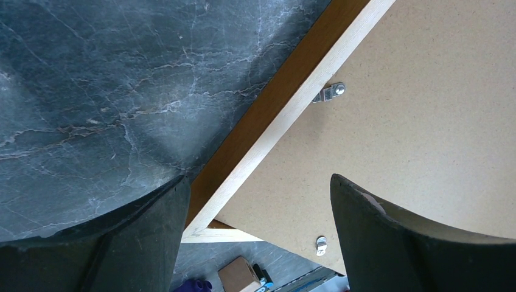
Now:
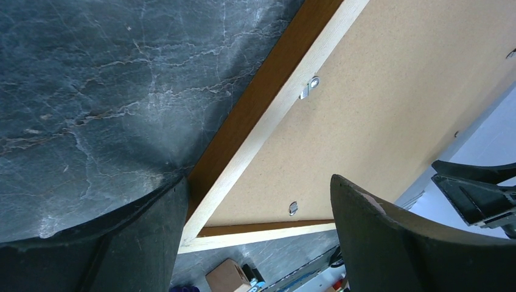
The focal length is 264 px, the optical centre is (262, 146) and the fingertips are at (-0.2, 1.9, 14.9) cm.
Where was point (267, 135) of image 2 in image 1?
[283, 131]
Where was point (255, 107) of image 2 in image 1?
[274, 103]
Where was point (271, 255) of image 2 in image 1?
[280, 257]
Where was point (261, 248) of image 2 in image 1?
[271, 249]
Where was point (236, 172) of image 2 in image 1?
[251, 165]
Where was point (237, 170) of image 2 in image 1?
[251, 163]
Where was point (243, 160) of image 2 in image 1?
[258, 153]
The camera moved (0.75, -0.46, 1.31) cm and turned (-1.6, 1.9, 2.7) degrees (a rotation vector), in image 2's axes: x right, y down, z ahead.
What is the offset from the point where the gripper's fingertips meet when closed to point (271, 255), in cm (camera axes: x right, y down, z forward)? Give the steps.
Same point in image 1: (280, 257)
Lens distortion: small
Corrected for the turn = (280, 257) rotated by (1.6, -1.9, -2.7) degrees = (276, 247)
Parallax in y = 247 - 255 = -8 px, too small to triangulate
Depth by eye ~ 33.6 cm
Right of the camera = (x - centre x) * depth / focal length = (271 - 262) * 33.6 / 264 = 1.1 cm
Down from the camera = (y - centre y) * depth / focal length = (255 - 146) * 33.6 / 264 = 13.9 cm
Offset = (right, down, depth) - fingertips = (1.1, 13.9, 33.6) - (-0.2, 1.9, 14.9) = (1.3, 12.0, 18.7) cm
Between the fingers? no
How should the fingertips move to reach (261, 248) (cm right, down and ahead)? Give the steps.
Same point in image 1: (271, 249)
Lens distortion: small
Corrected for the turn = (271, 249) rotated by (1.6, -1.9, -2.7) degrees = (267, 240)
Parallax in y = 240 - 248 = -8 px, too small to triangulate
Depth by eye ~ 30.0 cm
Right of the camera = (x - centre x) * depth / focal length = (261 - 262) * 30.0 / 264 = -0.1 cm
Down from the camera = (y - centre y) * depth / focal length = (248 - 146) * 30.0 / 264 = 11.6 cm
Offset = (right, down, depth) - fingertips = (-0.1, 11.6, 30.0) - (-0.2, 1.9, 14.9) = (0.1, 9.7, 15.1) cm
Between the fingers? no
